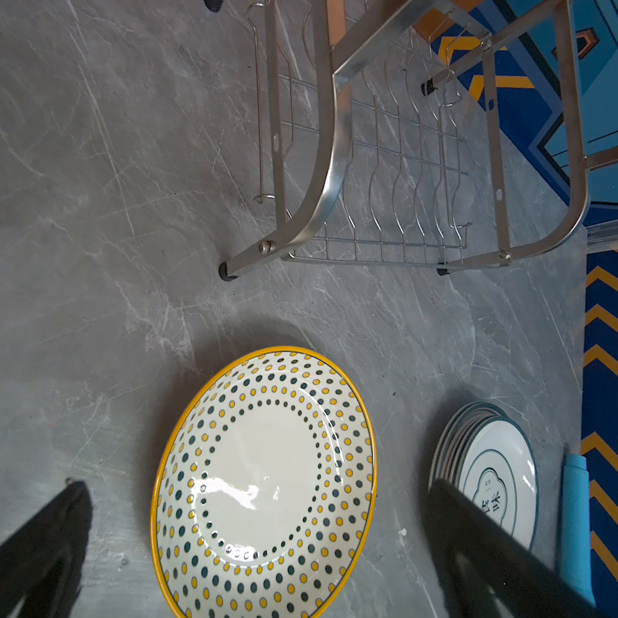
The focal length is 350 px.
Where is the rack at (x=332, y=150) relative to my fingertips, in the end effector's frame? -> right by 1.5 inches, up by 2.9 inches, forward by 4.8 inches
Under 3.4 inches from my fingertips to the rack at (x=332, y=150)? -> no
